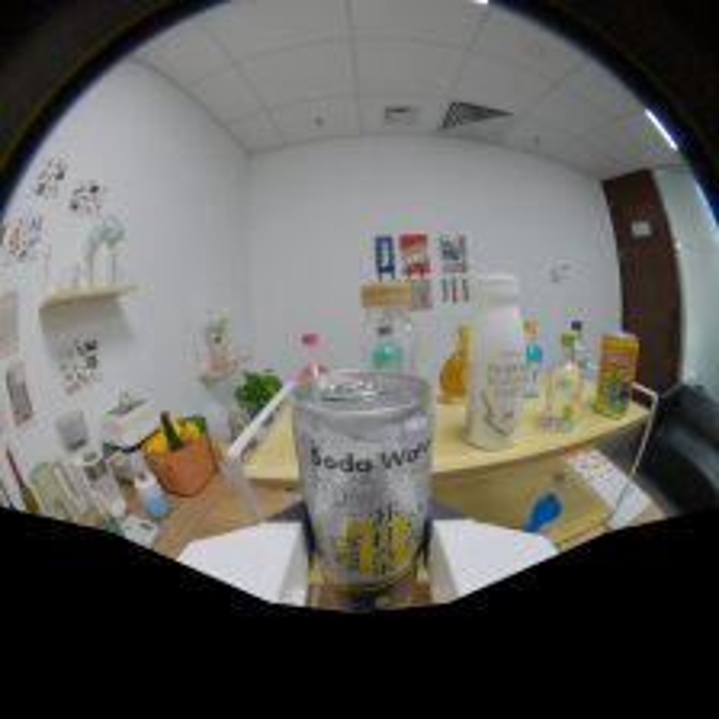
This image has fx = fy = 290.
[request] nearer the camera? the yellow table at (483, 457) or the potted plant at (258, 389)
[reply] the yellow table
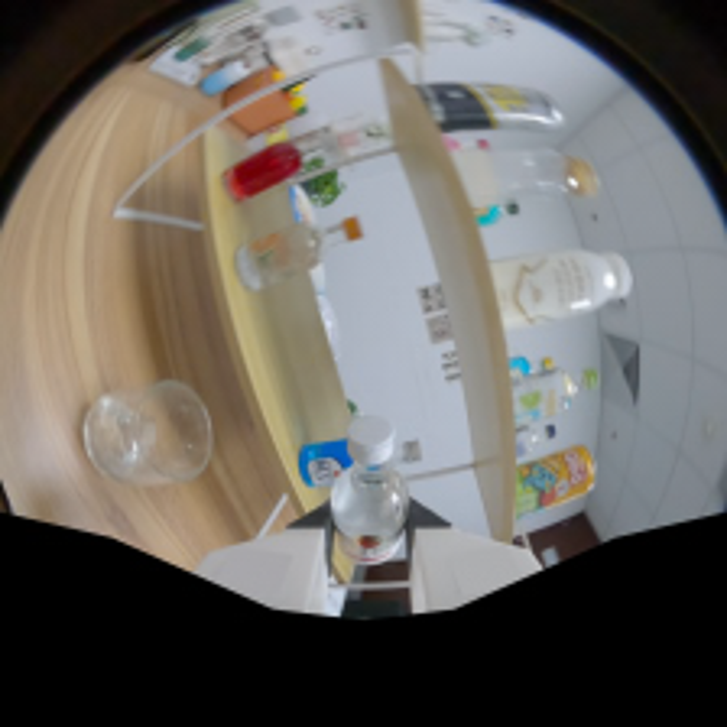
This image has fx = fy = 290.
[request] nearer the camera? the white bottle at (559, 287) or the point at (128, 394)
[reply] the point at (128, 394)
